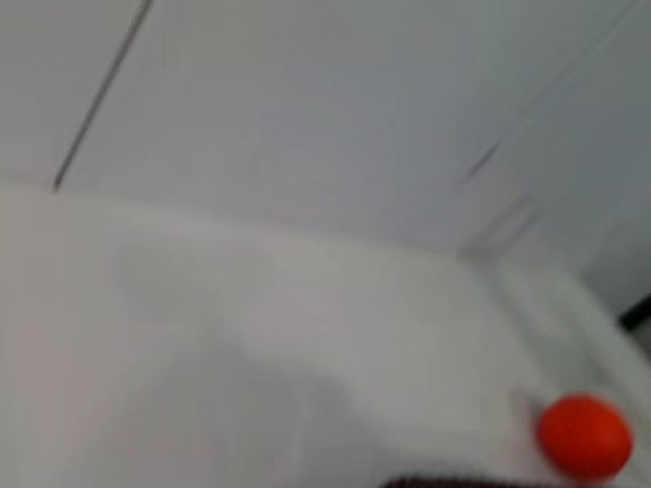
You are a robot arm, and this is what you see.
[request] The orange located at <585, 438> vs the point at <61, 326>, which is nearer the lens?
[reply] the point at <61, 326>
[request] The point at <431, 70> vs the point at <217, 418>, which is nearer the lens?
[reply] the point at <217, 418>
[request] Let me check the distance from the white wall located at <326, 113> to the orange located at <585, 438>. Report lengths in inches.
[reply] approx. 14.1 inches
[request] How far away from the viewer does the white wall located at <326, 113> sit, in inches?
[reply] approx. 20.2 inches
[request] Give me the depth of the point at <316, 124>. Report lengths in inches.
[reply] approx. 20.3 inches
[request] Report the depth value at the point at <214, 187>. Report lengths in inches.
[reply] approx. 20.7 inches
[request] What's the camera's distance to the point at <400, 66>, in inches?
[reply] approx. 19.9 inches
